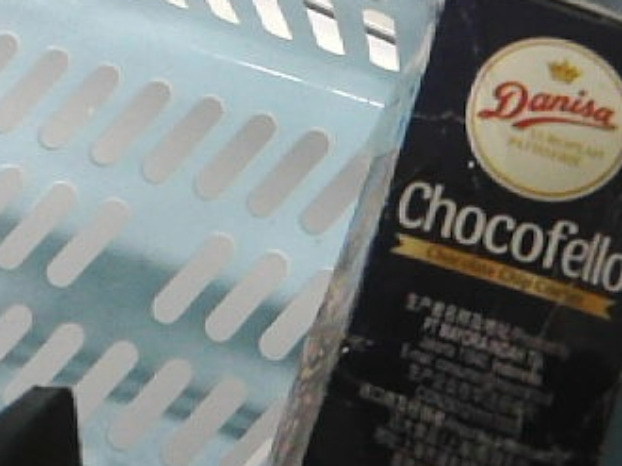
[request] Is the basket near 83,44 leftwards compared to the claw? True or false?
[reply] true
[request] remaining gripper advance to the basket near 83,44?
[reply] about 20.1 cm
